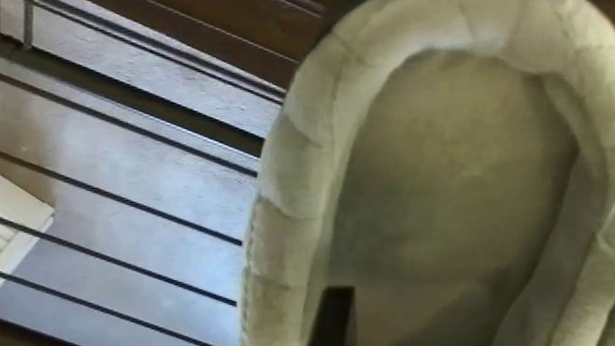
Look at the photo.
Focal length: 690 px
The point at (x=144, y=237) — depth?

1.683 meters

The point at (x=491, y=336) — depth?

0.182 meters

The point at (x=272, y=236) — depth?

0.159 meters

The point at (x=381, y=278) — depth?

0.181 meters

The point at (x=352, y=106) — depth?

0.142 meters

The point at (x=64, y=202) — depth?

1.695 meters

